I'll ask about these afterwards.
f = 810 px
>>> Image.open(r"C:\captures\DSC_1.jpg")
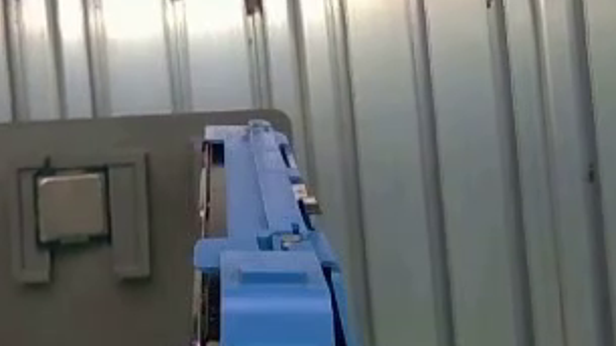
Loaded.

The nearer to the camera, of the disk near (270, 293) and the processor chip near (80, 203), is the disk.
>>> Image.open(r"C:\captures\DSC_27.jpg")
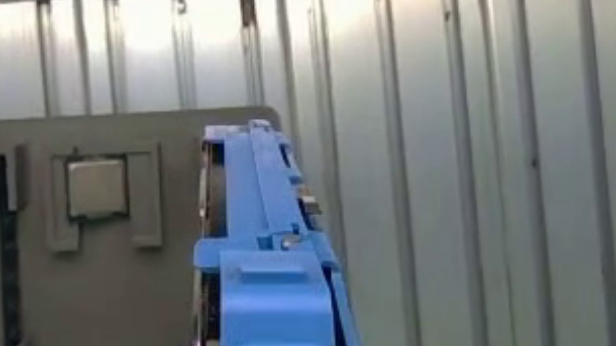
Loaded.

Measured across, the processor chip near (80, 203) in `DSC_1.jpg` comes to 34 mm.
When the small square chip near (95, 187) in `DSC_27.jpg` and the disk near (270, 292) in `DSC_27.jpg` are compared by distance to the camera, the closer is the disk.
